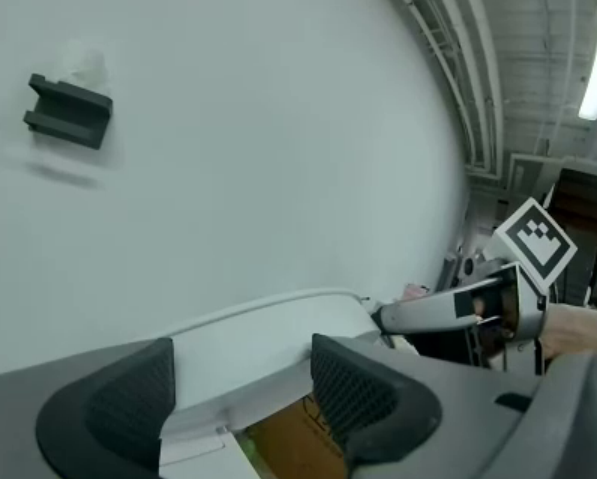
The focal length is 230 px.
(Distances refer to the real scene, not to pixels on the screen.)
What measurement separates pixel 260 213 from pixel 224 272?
217 mm

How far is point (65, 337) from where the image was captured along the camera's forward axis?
36.6 cm

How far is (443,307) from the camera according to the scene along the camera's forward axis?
159 mm

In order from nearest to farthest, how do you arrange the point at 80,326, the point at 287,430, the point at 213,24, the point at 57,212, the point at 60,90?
1. the point at 60,90
2. the point at 57,212
3. the point at 80,326
4. the point at 213,24
5. the point at 287,430

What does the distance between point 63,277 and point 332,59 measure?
1138 mm

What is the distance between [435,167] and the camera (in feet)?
6.094

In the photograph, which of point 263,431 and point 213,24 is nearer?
point 213,24

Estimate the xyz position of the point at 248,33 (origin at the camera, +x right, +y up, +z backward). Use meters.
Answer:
(-0.115, 0.605, -0.509)

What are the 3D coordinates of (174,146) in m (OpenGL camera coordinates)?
(-0.295, 0.231, -0.470)

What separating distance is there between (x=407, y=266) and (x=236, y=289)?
62.24 inches

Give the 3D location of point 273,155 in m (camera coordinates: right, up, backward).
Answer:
(-0.071, 0.265, -0.681)

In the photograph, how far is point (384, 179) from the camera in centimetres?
121.8

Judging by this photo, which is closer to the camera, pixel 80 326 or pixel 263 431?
pixel 80 326

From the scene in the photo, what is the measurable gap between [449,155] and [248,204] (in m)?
2.413

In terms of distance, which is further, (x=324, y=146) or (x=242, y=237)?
(x=324, y=146)

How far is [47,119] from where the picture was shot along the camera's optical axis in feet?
0.707

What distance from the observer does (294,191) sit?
780 mm

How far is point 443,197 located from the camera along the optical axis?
2.237 meters

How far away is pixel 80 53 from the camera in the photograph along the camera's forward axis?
215 millimetres

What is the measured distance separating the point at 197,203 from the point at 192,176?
0.073m

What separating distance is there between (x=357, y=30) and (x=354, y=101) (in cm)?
36.8

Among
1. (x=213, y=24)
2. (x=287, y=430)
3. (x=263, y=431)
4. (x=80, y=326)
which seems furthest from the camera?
(x=263, y=431)

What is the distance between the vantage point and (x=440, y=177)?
2.023 meters
